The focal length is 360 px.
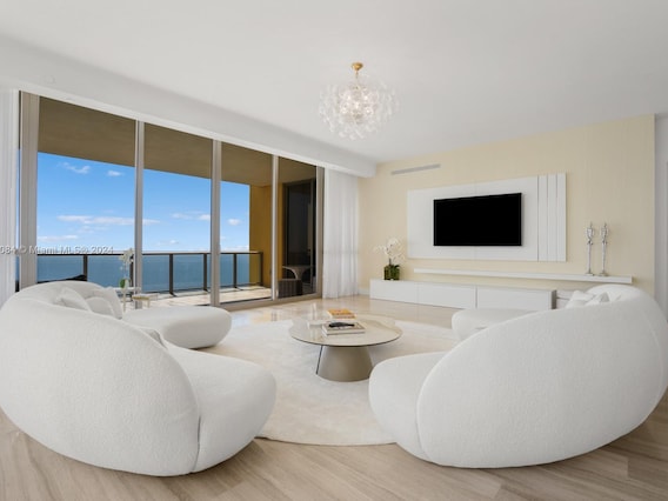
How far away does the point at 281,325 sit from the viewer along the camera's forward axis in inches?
172

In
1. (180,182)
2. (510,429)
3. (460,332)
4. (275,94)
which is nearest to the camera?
(510,429)

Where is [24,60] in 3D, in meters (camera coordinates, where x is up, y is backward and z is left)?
(1.67, -3.20, 2.72)

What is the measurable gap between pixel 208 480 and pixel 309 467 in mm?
420

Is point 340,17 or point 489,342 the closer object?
point 489,342

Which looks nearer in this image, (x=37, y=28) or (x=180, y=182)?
(x=37, y=28)

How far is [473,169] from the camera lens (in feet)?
19.8

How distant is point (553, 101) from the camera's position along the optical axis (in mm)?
4172

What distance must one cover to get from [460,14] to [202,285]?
488 centimetres

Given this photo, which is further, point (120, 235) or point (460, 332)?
point (120, 235)

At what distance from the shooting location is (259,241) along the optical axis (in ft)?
20.8

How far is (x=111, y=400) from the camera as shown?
4.42 ft

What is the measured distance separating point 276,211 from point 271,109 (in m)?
2.03

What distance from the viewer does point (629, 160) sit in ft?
15.2

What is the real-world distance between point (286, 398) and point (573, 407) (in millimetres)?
1559

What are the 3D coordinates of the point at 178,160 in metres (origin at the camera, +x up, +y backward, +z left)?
(1.30, -5.25, 2.25)

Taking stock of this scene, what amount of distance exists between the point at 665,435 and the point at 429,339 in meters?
2.02

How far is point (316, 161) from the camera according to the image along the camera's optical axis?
612 cm

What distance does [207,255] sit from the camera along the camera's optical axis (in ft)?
18.2

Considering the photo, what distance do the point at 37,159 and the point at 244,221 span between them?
9.05 ft

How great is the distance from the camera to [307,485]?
1.46 meters

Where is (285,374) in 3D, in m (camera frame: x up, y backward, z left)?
(-0.93, -2.71, 0.37)

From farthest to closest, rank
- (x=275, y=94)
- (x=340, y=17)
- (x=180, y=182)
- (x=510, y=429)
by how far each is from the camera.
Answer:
1. (x=180, y=182)
2. (x=275, y=94)
3. (x=340, y=17)
4. (x=510, y=429)
